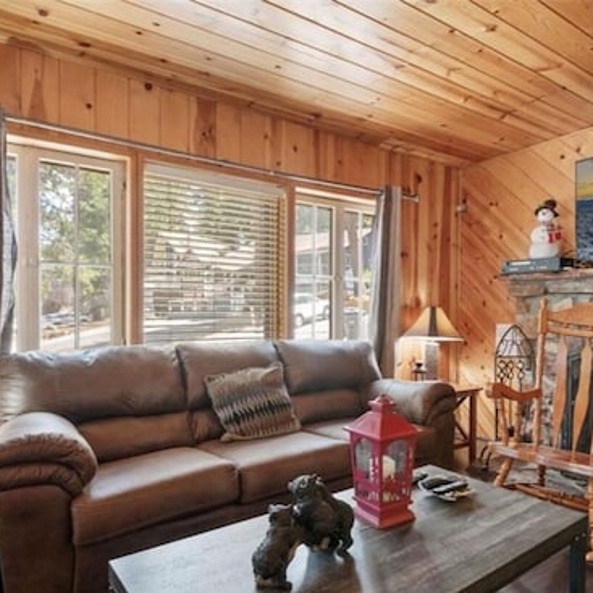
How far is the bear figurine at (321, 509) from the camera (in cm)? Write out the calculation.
Opposite edges: (312, 474), (341, 554)
True span ≈ 20.9 cm
Span in the image = √((341 − 312)² + (554 − 474)²) = 85 px
Focal length ≈ 470 px
Distance = focal length × true span / span in the image = 470 × 20.9 / 85 = 115.6 cm
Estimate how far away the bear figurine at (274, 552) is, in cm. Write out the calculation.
Opposite edges: (287, 504), (267, 589)
True span ≈ 19.4 cm
Span in the image = √((287 − 267)² + (589 − 504)²) = 87 px
Distance = focal length × true span / span in the image = 470 × 19.4 / 87 = 104.8 cm
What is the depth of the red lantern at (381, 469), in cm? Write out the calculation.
Opposite edges: (377, 396), (392, 527)
True span ≈ 37.2 cm
Span in the image = √((392 − 377)² + (527 − 396)²) = 132 px
Distance = focal length × true span / span in the image = 470 × 37.2 / 132 = 132.5 cm
